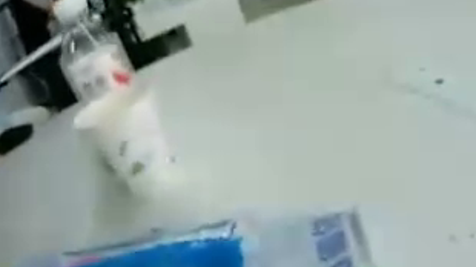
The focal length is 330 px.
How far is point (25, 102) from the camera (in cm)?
358.0
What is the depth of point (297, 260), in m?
0.15
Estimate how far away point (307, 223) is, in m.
0.17
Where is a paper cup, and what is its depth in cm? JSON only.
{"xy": [122, 125], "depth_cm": 21.5}
